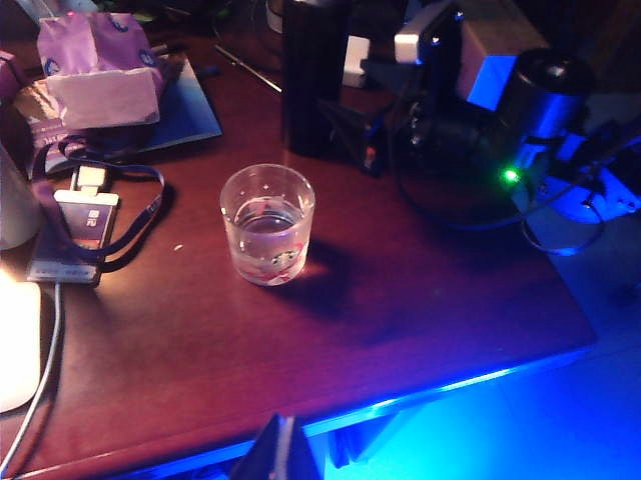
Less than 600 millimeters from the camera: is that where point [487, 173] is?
Yes
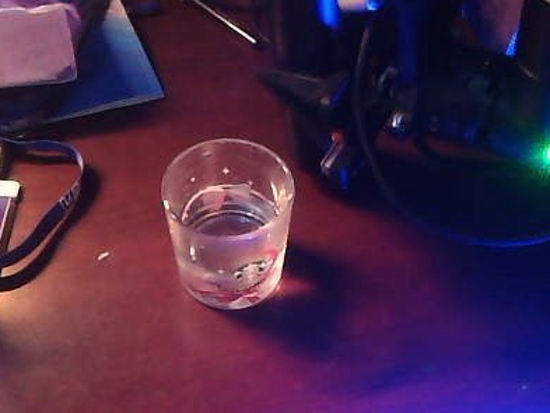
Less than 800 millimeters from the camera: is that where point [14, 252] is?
Yes
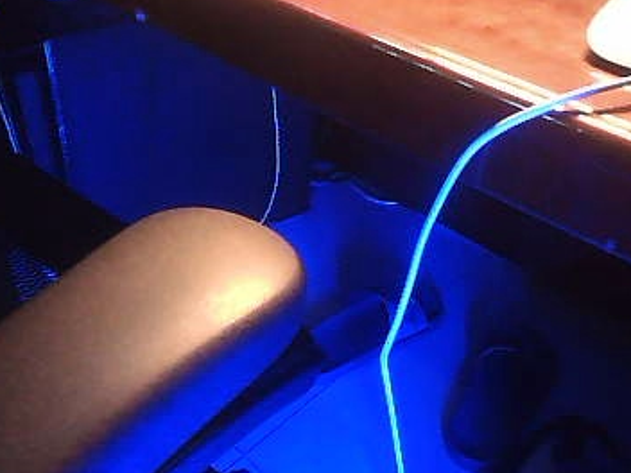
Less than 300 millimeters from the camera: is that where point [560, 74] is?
No
